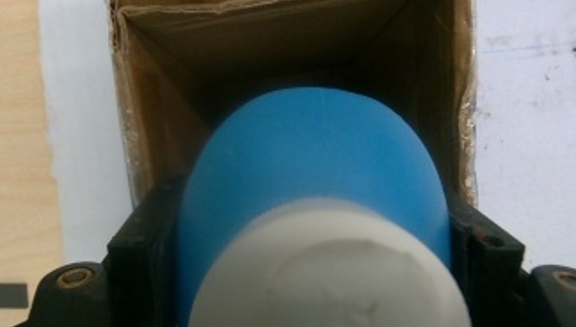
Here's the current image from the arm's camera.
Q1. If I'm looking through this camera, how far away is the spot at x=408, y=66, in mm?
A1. About 144 mm.

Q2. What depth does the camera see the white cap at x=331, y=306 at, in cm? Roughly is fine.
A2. 6 cm.

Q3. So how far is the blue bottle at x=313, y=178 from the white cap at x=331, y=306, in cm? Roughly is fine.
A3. Close to 2 cm.

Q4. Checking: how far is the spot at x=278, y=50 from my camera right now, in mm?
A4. 169 mm from the camera.

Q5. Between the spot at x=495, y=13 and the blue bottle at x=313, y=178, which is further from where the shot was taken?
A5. My answer is the spot at x=495, y=13.

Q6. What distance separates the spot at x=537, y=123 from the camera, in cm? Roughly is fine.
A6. It's roughly 28 cm from the lens.

